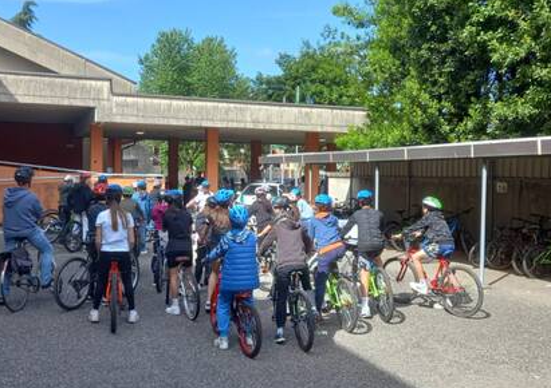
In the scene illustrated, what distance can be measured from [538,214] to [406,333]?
7506 millimetres

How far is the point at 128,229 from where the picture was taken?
730cm

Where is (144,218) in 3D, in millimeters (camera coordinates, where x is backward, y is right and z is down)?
(-10270, -2151, 406)

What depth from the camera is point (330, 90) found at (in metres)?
48.0

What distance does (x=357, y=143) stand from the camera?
22.7 meters

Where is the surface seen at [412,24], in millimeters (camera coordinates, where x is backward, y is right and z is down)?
(-17852, 3752, -4675)

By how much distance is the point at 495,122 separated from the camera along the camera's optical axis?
1610 centimetres

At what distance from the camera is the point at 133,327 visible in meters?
7.46

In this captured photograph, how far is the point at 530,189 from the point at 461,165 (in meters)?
2.76

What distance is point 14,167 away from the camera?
1942 centimetres

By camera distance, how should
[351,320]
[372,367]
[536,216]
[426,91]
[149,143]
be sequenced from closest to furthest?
1. [372,367]
2. [351,320]
3. [536,216]
4. [426,91]
5. [149,143]

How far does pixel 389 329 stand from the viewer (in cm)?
782

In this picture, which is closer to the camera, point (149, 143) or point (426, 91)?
point (426, 91)

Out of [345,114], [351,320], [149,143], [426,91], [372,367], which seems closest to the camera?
[372,367]

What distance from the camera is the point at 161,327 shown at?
24.7 feet

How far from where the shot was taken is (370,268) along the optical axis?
823cm

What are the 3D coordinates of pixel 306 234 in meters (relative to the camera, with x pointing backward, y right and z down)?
(-6.91, 0.33, 0.44)

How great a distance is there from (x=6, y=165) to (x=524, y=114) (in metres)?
15.4

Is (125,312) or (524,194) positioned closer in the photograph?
(125,312)

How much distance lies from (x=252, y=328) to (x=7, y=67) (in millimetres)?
25335

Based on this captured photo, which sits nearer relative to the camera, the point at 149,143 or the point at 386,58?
the point at 386,58

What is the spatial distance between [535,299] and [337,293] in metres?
4.17

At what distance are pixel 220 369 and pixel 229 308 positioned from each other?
2.71 ft
